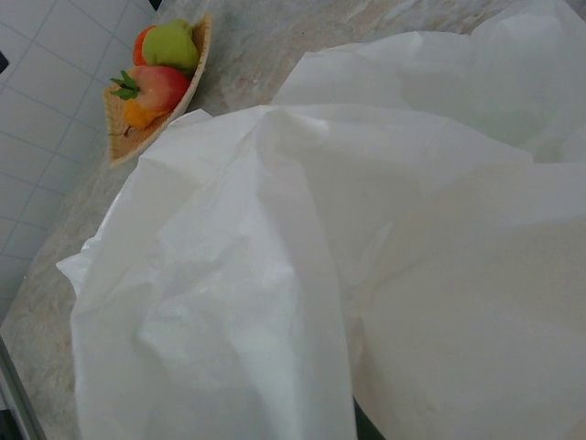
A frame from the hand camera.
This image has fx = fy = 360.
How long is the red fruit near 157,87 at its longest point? 7.3cm.
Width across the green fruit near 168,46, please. 6.1cm.
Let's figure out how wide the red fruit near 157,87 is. 4.8cm.
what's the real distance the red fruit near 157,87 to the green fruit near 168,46 5.5cm.
